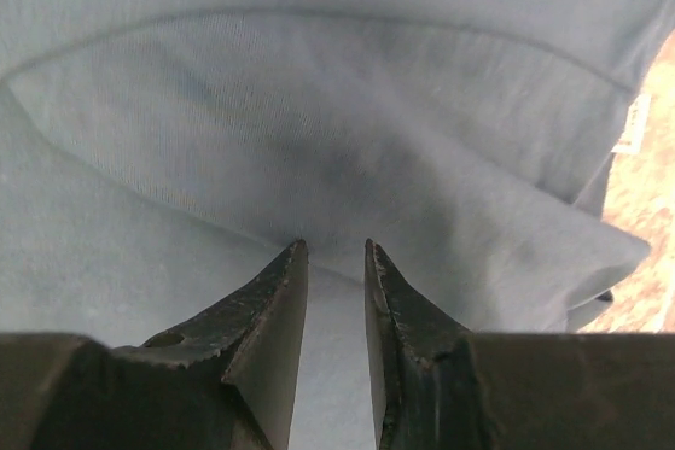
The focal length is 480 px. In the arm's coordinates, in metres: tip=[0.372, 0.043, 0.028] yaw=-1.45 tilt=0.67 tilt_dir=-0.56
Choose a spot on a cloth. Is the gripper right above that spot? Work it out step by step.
Cloth: at (195, 88)
Where the gripper would land: (316, 235)
Error right in the image ~ -0.034 m
Error up in the image ~ 0.052 m
Image right, in the arm's axes = (cos(yaw), sin(yaw)) = (cos(-1.45), sin(-1.45)) = (0.121, -0.993)
Image up, in the arm's axes = (-sin(yaw), cos(yaw)) = (0.993, 0.121)
Move = error right * image right + error up * image up = -0.034 * (0.121, -0.993) + 0.052 * (0.993, 0.121) = (0.048, 0.040) m
New position = tip + move = (0.372, 0.043) + (0.048, 0.040) = (0.420, 0.083) m
Distance to move = sqrt(0.048**2 + 0.040**2) = 0.062 m
Lined up (within 0.02 m)? 0.062 >= 0.02, so no
